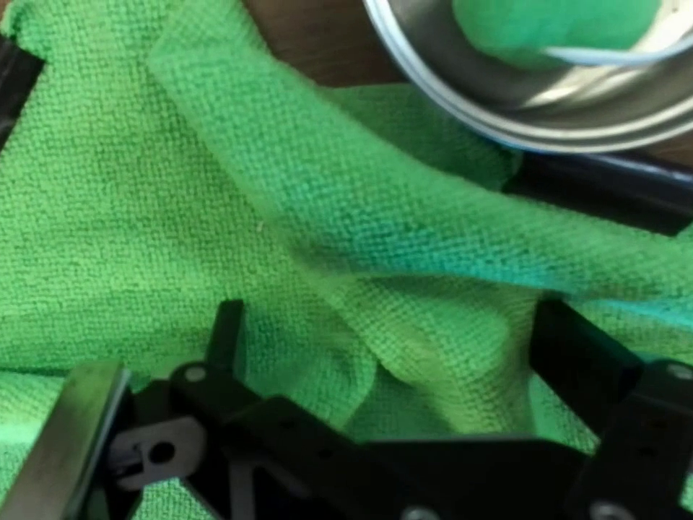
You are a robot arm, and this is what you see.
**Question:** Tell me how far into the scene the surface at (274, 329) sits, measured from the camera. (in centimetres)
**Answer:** 16.3 centimetres.

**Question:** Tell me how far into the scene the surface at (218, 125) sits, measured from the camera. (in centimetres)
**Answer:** 12.9 centimetres.

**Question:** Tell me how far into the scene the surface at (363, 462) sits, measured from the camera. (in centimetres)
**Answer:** 7.9 centimetres.

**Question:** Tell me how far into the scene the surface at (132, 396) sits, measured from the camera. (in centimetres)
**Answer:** 10.7 centimetres.

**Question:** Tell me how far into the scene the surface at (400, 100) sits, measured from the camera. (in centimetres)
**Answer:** 14.4 centimetres.

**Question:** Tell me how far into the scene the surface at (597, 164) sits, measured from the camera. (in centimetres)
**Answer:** 14.3 centimetres.

